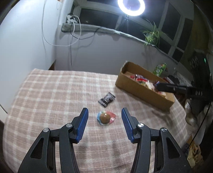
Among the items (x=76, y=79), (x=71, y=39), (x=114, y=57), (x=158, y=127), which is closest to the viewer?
(x=158, y=127)

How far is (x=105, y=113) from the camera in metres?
0.198

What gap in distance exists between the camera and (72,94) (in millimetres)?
233

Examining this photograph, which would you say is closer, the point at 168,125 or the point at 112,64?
the point at 168,125

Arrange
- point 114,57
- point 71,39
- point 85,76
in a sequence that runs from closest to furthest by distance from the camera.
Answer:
point 85,76 < point 71,39 < point 114,57

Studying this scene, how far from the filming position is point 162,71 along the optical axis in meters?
0.787

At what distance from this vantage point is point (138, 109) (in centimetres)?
25.2

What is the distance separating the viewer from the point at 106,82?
12.37 inches

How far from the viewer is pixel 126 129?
0.087 meters

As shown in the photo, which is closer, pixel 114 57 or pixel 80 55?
pixel 80 55

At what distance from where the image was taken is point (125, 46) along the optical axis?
2.134 ft

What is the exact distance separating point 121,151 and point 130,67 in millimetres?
374

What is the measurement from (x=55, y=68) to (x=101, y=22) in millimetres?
938

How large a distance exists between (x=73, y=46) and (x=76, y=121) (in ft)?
2.176

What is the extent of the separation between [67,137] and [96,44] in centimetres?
68.2

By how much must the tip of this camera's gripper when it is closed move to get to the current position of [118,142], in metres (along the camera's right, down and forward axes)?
(0.031, 0.091, 0.029)

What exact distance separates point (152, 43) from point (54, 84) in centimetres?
89.3

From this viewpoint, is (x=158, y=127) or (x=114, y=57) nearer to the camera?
(x=158, y=127)

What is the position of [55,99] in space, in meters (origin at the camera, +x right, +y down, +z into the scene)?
(-0.141, 0.031, 0.202)

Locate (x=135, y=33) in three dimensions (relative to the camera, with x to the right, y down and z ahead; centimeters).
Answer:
(29.2, -52.9, 61.7)

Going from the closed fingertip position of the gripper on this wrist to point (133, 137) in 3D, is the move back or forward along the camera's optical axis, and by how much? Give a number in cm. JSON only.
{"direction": "back", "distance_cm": 6.4}

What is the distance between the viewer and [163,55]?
0.745 m

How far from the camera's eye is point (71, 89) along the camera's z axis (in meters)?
0.246

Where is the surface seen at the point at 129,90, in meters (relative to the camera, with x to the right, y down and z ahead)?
(0.089, 0.007, 0.293)

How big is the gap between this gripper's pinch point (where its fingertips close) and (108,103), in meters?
0.112

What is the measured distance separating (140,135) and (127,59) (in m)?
0.778

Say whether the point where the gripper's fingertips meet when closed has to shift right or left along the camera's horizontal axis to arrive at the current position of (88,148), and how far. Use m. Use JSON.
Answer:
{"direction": "left", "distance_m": 0.033}
